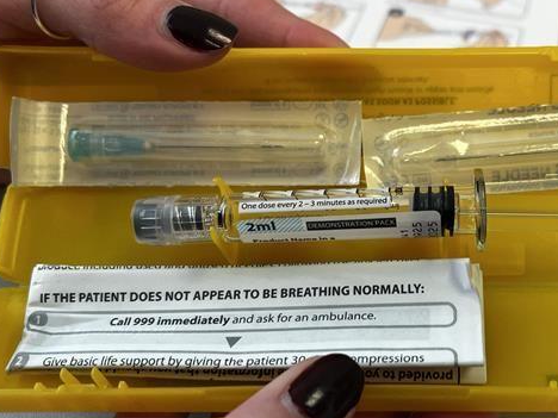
### please estimate depth for the sterile needle packaging near (185, 143)
Round it.
The camera sees the sterile needle packaging near (185, 143) at a depth of 21 cm.

### Is the instruction leaflet near (255, 319) out past 40 cm from the camera? Write 1 for yes and 0 for no.
0

### Out of the point at (35, 86) and the point at (481, 24), which is closer in?
Between the point at (35, 86) and the point at (481, 24), the one more in the foreground is the point at (35, 86).

### Less than 9 cm from the camera: is that where the point at (311, 112) is? Write 1 for yes and 0 for no.
0

### In this picture, how far from the camera is the point at (360, 119)? Round it.
Looking through the camera, the point at (360, 119) is about 21 cm away.

